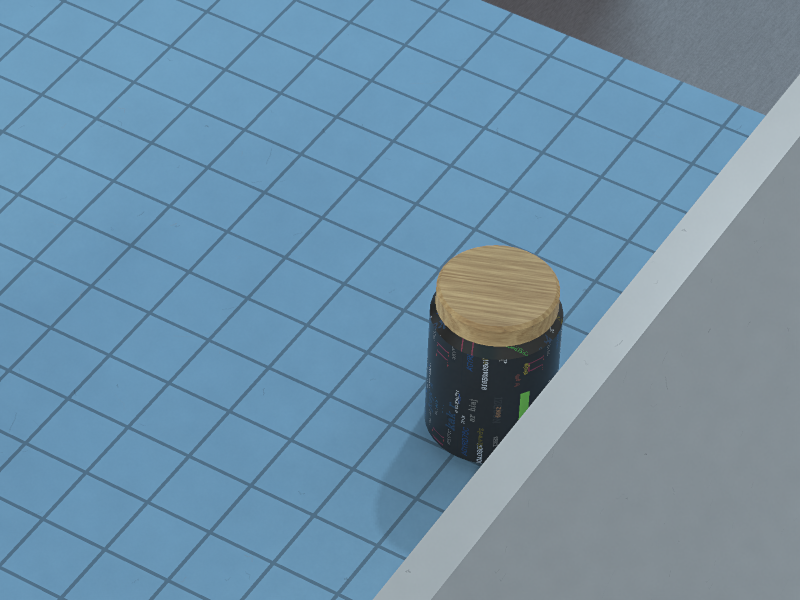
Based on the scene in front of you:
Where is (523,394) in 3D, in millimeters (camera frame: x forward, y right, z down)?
(1824, 66, 51)

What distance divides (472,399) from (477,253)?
7.8cm

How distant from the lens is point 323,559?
5.945ft

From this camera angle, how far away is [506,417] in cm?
183.2

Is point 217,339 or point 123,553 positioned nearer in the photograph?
point 123,553

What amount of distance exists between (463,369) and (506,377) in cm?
2.3

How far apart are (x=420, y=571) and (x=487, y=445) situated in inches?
17.68

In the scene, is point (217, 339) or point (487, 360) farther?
point (217, 339)

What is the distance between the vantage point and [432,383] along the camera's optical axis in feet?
6.049

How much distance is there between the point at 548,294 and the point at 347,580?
185mm

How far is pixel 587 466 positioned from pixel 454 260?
33.4cm

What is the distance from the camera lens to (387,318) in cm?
194.4

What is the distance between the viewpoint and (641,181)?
6.670 ft

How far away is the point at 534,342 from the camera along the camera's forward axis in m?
1.805

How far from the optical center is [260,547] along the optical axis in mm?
1817

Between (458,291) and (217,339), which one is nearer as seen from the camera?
(458,291)

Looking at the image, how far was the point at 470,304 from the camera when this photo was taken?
180.1 cm

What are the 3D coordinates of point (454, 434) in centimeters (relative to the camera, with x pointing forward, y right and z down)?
(185.0, 3.0, 7.3)

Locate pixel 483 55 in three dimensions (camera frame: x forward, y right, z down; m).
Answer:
(2.112, 0.052, -0.152)

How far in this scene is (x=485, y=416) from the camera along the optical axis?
1831 mm

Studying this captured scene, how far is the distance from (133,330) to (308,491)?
15.8 cm
